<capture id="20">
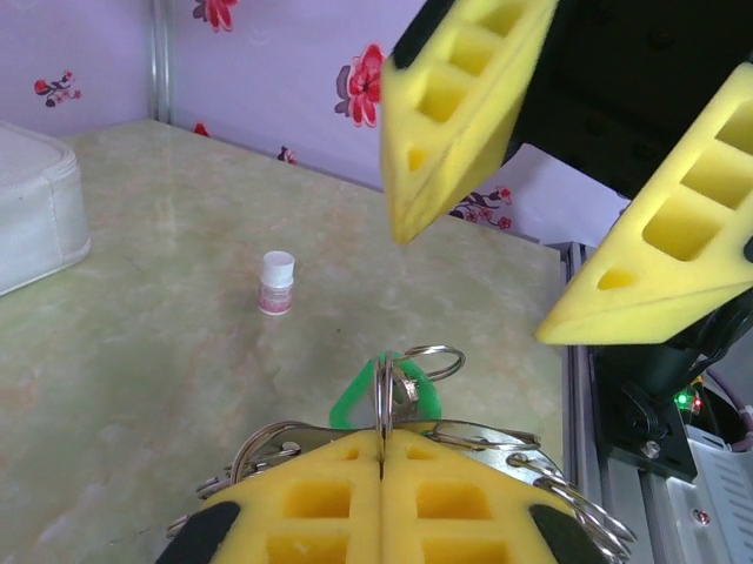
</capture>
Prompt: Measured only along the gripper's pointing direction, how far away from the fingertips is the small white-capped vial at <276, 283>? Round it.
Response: Approximately 27 centimeters.

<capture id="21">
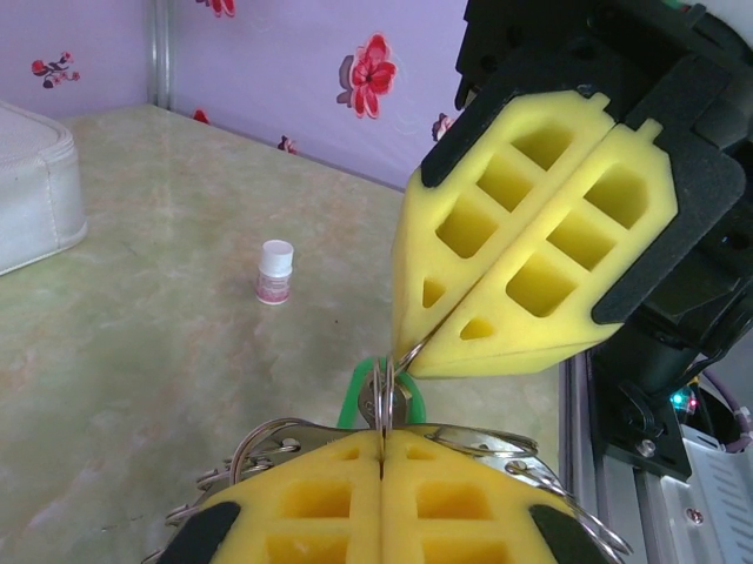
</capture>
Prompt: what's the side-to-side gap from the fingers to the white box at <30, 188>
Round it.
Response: Around 27 centimeters left.

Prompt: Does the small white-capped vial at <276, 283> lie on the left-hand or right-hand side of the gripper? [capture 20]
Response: My answer: left.

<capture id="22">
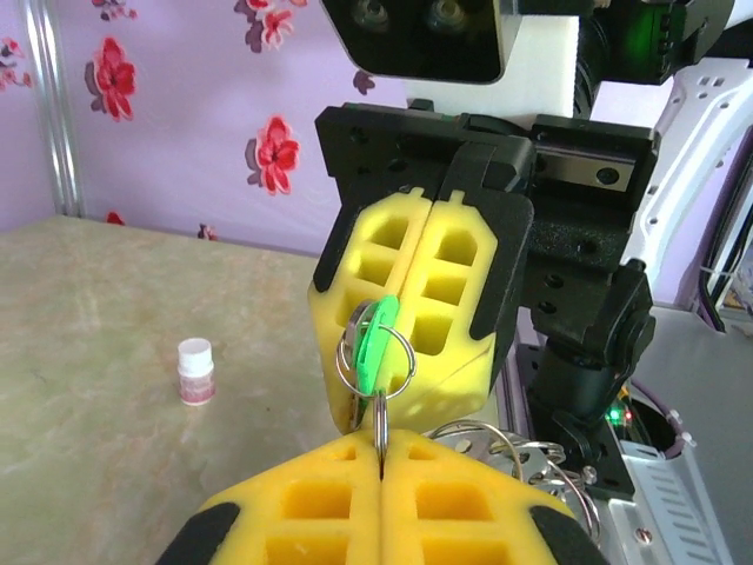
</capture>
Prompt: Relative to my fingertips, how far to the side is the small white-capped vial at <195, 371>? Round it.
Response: Roughly 15 centimeters left for the small white-capped vial at <195, 371>.

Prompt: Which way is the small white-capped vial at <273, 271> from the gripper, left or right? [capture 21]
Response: Pretty sure it's left.

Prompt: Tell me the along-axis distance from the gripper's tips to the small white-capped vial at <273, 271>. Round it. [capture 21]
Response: Roughly 27 centimeters ahead of the tips.

